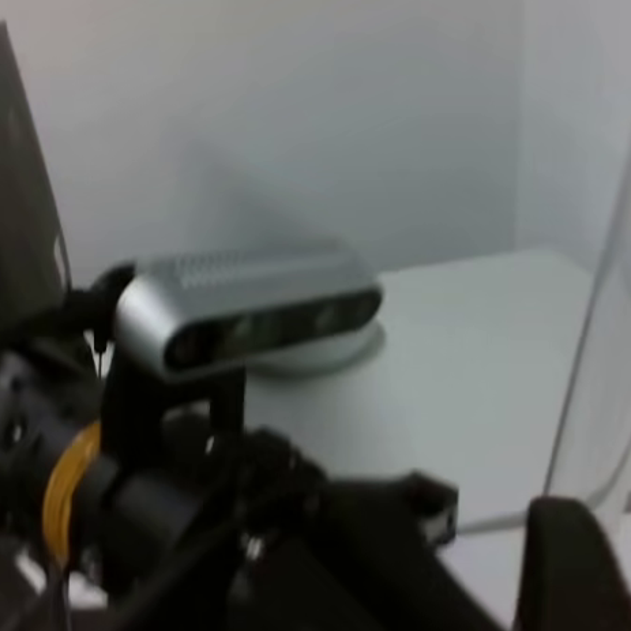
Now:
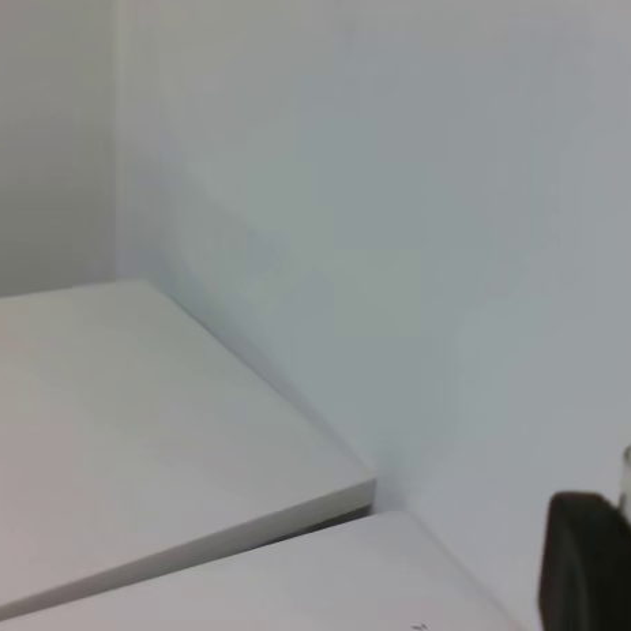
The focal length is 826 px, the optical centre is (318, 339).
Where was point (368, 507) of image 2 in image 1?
out of view
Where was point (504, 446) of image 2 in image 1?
out of view
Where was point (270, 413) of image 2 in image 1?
out of view
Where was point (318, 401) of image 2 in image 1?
out of view
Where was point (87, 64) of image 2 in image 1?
[519, 62]
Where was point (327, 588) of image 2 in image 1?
out of view
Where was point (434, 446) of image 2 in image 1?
out of view
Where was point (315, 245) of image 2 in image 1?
out of view
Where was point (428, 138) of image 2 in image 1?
out of view
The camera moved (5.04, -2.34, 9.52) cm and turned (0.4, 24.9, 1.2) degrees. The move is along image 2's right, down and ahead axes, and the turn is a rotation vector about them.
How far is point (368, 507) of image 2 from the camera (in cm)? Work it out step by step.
In image 1: out of view, so can't triangulate
Depth by eye ≈ 78.1 cm
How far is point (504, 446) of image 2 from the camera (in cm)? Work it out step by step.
In image 1: out of view, so can't triangulate
Depth by eye ≈ 62.1 cm
